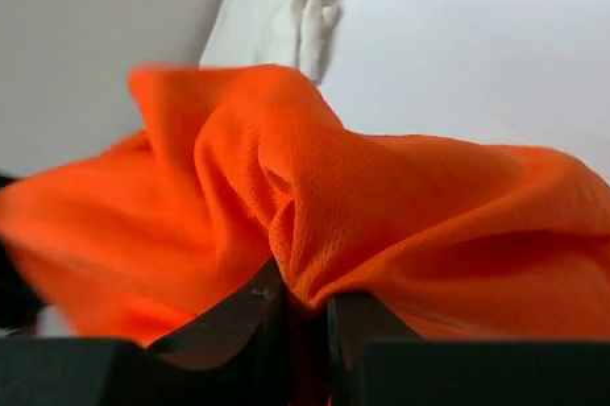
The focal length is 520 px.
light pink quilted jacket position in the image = Not in this picture.
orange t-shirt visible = Yes.
